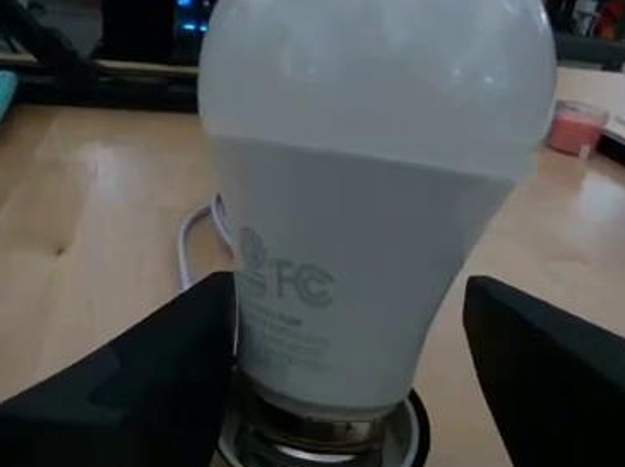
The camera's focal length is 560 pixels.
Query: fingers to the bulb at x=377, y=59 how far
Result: 2.1 in
